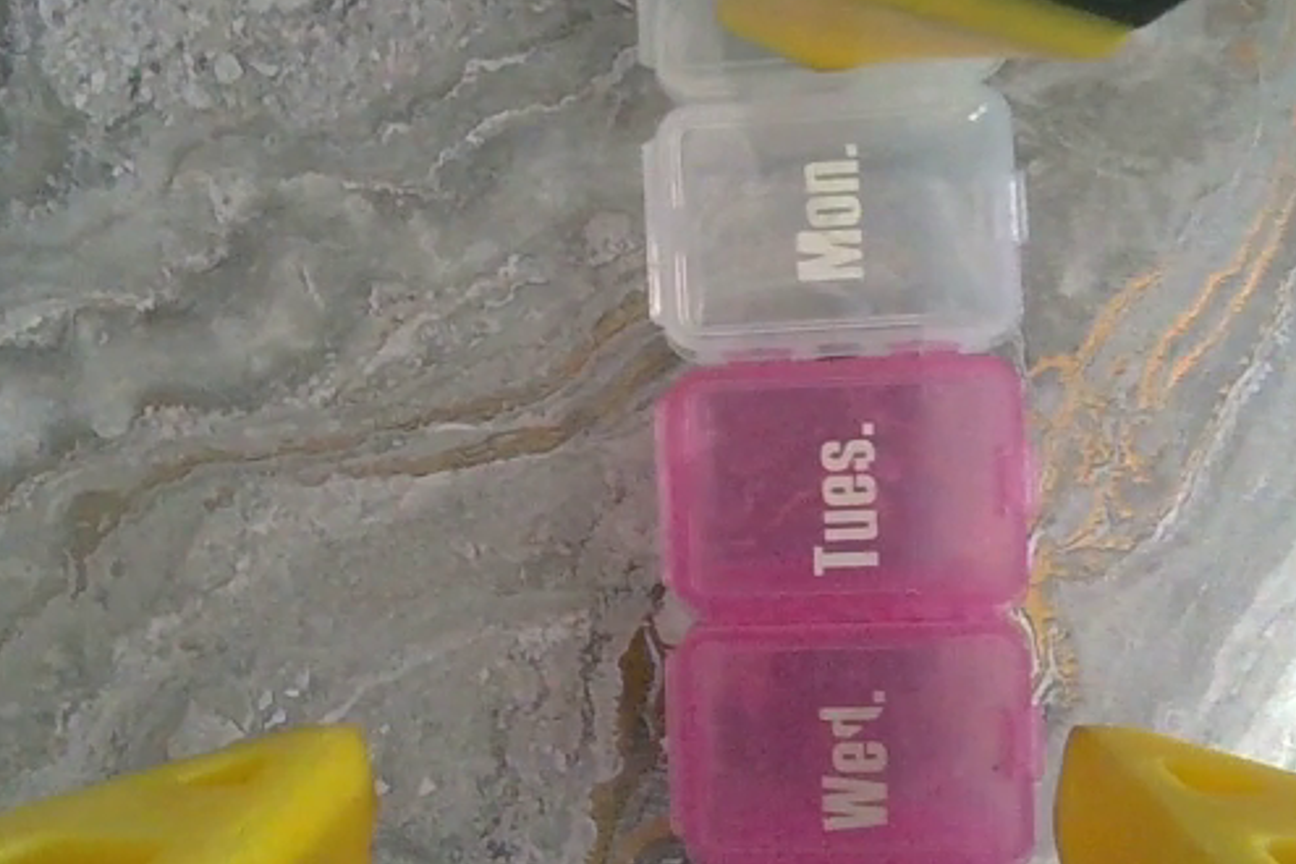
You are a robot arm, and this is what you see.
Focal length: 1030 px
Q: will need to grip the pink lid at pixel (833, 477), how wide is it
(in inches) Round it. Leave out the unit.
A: 1
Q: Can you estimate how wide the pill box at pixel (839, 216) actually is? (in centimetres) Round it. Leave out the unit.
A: 4
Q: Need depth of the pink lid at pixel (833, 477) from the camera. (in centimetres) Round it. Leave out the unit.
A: 11
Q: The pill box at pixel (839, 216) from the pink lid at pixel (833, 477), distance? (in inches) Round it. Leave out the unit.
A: 1
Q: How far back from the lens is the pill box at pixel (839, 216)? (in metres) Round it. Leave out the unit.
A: 0.11
